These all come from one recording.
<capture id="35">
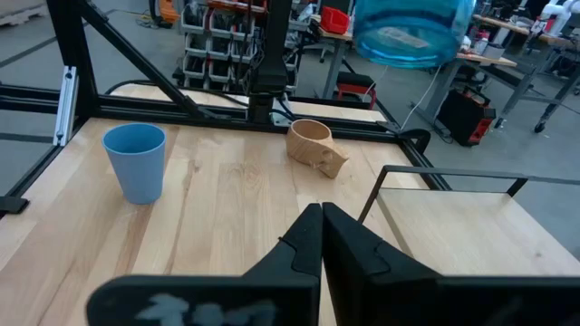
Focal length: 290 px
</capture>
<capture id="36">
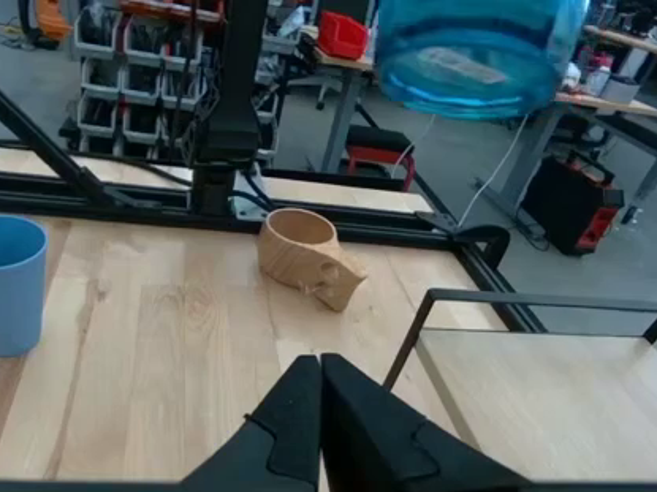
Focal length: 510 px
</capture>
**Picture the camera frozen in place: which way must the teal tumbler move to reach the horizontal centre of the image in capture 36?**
left

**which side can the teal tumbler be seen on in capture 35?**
right

